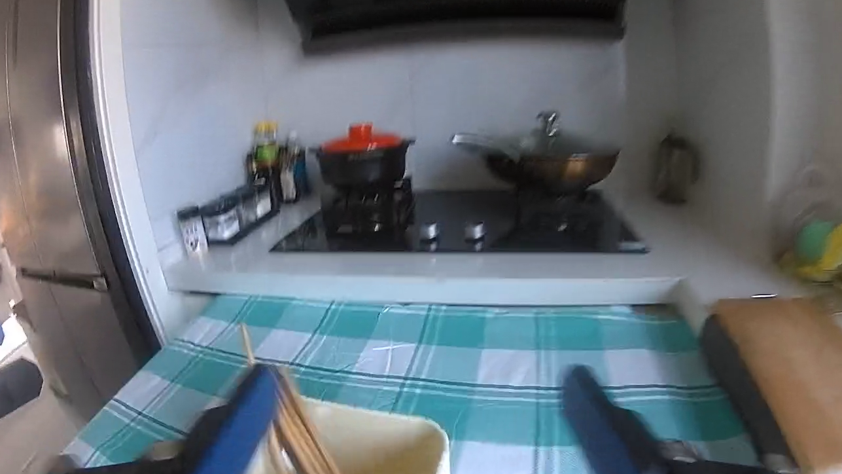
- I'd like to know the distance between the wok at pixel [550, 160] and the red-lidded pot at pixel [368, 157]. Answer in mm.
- 384 mm.
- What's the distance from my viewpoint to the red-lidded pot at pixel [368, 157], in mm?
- 853 mm.
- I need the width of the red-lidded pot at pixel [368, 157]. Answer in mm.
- 204 mm.
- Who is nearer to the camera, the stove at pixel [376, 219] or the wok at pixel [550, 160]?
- The wok.
